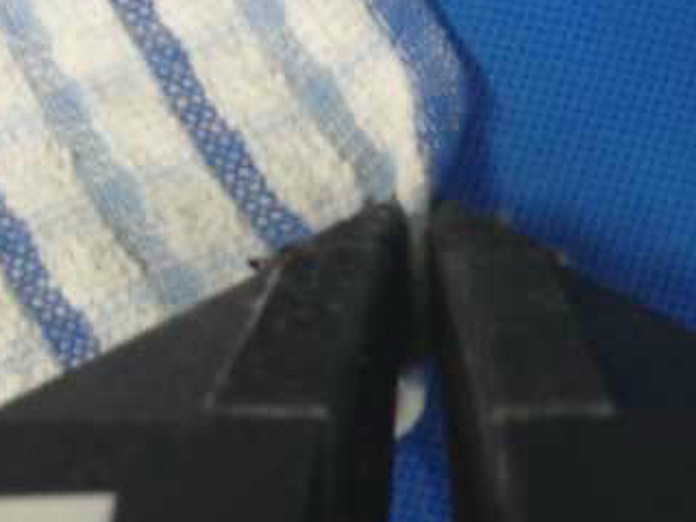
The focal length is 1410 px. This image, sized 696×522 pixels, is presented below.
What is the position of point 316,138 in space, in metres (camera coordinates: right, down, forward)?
(-0.003, -0.014, 0.155)

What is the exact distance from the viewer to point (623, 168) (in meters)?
0.15

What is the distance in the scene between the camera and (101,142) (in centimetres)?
14.7

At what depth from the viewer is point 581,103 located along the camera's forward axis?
152 millimetres

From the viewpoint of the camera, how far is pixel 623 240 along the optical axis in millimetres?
151

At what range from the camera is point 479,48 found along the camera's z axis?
152mm

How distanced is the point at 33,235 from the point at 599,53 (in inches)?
2.48

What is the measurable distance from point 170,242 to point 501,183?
0.121ft

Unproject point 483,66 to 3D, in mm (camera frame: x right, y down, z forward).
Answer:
(15, -21, 152)

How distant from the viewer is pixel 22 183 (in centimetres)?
14.6

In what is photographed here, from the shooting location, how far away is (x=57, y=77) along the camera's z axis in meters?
0.15

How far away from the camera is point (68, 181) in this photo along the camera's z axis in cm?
14.6

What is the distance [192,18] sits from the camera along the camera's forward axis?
15.0 centimetres

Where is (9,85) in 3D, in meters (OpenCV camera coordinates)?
(-0.035, -0.018, 0.147)
